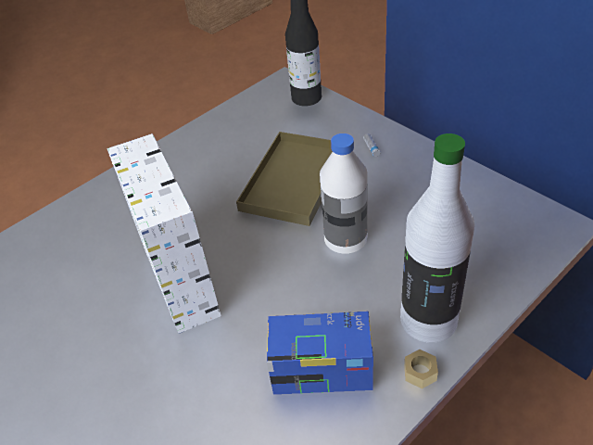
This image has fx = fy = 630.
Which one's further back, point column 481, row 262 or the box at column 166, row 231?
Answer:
Point column 481, row 262
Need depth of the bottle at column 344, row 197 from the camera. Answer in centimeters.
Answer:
86.1cm
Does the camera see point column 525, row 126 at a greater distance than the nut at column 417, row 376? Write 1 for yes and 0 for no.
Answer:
1
